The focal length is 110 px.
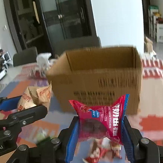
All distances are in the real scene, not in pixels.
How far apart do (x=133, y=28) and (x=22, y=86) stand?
4.313 ft

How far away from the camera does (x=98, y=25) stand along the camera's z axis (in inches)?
51.23

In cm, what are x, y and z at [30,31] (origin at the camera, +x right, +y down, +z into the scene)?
(-146.2, -137.9, 275.8)

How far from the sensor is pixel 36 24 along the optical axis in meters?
2.99

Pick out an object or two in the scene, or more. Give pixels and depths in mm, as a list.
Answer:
- red hawthorn packet (102,118): 100 mm
- counter (157,101): 296 mm

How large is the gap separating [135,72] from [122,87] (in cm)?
4.7

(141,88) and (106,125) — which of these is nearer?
(106,125)

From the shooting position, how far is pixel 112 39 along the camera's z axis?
1360 mm

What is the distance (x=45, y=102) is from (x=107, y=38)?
4.583 feet

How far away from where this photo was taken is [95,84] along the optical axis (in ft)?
0.83

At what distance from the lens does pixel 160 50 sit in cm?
226.4

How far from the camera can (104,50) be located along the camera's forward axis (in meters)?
0.35

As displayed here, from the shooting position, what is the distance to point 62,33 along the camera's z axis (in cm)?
163.1

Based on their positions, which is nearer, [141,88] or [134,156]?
[134,156]

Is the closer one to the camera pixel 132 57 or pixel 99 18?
pixel 132 57

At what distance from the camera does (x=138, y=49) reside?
4.323 ft

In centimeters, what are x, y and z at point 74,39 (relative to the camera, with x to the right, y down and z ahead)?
(-5.8, -31.1, 80.4)

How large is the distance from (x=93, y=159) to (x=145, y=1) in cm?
519.2
